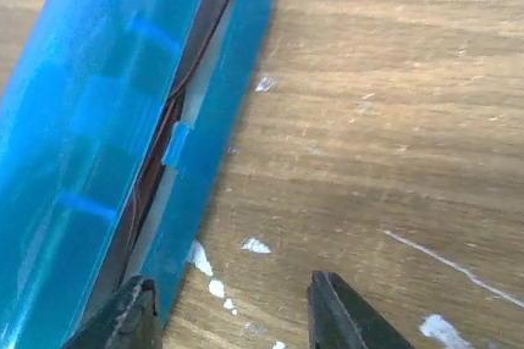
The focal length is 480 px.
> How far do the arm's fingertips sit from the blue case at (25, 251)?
My estimate: 49 millimetres.
